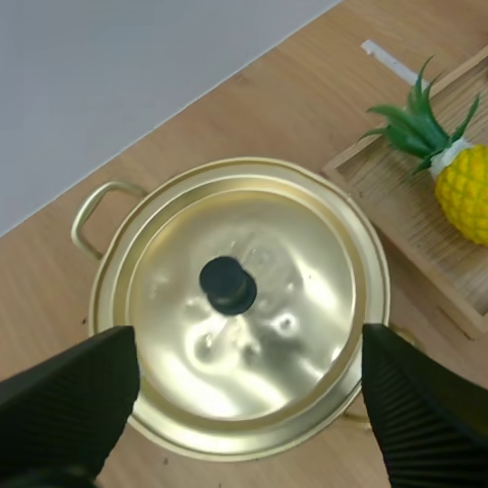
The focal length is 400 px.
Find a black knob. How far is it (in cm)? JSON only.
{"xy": [228, 285], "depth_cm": 19.6}
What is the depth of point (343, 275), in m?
0.220
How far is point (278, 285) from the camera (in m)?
0.219
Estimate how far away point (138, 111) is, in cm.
34.1
